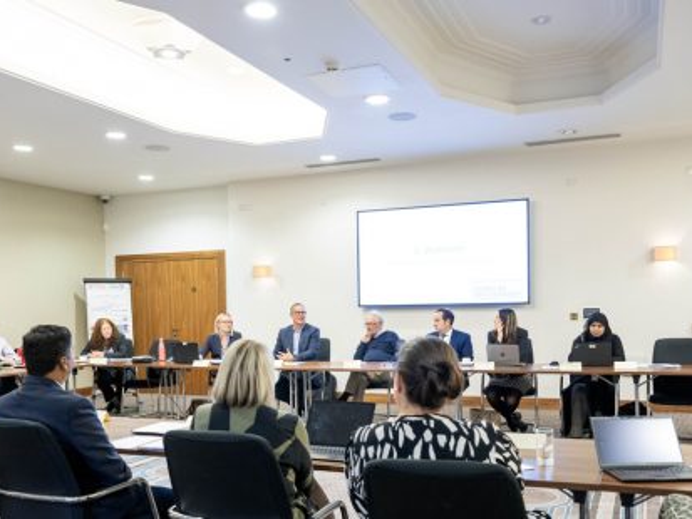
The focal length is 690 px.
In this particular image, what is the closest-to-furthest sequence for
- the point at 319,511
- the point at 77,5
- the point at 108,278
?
the point at 319,511 → the point at 77,5 → the point at 108,278

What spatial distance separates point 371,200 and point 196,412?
6368mm

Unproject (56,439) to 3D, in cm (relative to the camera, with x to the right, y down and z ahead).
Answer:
(-101, 63, 238)

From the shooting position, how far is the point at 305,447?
2.41m

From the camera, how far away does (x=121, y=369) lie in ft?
25.8

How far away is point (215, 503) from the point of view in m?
2.21

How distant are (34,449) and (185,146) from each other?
17.3 ft

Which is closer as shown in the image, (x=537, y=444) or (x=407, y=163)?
(x=537, y=444)

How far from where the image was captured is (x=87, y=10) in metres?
5.32

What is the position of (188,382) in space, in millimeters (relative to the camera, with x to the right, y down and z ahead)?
(-2212, 1730, 9627)

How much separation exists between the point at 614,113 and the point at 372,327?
3046mm

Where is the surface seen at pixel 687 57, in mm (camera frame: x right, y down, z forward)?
(2398, -1417, 4831)

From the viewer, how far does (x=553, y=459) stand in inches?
103

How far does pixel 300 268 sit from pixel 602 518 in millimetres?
5670

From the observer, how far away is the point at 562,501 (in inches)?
166

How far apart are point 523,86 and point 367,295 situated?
3.45 meters

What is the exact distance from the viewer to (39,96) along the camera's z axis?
5.43 meters

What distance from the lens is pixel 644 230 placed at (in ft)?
24.5

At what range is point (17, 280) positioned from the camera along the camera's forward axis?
901 cm

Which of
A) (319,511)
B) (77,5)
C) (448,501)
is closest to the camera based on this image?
(448,501)

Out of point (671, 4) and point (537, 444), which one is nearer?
point (537, 444)

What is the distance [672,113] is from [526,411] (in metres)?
3.53

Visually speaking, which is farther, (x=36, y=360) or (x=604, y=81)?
(x=604, y=81)
